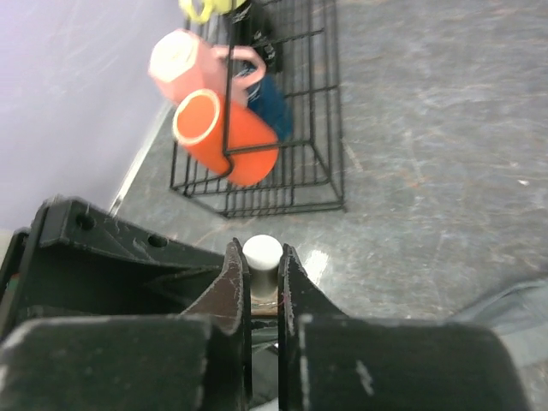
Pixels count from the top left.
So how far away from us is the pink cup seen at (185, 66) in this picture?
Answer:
~13.6 inches
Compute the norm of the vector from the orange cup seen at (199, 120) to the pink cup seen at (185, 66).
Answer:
~2.6 inches
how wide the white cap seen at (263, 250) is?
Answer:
~0.6 inches
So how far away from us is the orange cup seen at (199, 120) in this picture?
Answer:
~12.8 inches
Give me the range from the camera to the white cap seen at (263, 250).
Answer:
~5.1 inches
